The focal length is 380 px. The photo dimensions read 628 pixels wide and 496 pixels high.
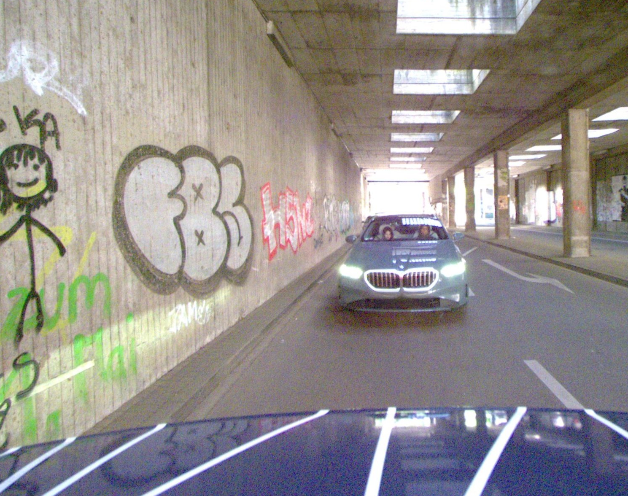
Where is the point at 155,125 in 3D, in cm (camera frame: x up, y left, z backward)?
(115, 141, -384)

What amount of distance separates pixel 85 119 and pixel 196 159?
5.10 feet

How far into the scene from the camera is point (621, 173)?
61.0ft

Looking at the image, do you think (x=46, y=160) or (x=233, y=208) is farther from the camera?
(x=233, y=208)

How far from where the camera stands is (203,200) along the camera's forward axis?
4726mm

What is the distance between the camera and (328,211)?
44.8 ft

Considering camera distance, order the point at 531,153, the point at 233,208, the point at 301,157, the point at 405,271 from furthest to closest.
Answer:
1. the point at 531,153
2. the point at 301,157
3. the point at 233,208
4. the point at 405,271

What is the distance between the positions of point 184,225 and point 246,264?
1.80 m

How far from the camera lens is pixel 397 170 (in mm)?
32448

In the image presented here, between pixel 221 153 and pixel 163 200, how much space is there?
4.74 feet

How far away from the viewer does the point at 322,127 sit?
12.7 m

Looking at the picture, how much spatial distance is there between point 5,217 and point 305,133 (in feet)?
27.1

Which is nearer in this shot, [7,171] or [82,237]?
[7,171]

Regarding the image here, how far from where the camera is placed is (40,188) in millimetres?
2762

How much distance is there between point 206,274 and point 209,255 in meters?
0.22

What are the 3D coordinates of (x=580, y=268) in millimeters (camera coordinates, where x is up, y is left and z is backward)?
(-547, -6471, -8310)

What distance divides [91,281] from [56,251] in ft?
1.25

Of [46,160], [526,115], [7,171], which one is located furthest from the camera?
[526,115]

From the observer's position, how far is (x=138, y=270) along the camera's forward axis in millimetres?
3678

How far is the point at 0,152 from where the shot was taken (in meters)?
2.50

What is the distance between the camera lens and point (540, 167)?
94.3 ft

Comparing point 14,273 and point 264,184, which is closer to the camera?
point 14,273

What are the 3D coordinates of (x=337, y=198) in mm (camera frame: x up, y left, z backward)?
(2047, -1095, -15952)
